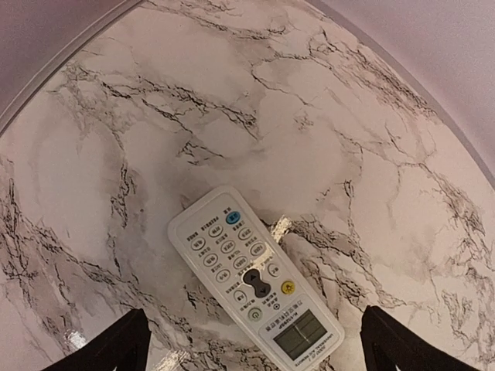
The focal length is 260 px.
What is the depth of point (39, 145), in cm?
15.4
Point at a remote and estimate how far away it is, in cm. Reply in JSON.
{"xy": [219, 235], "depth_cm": 14.6}
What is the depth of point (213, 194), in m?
0.152
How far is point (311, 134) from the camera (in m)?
0.193
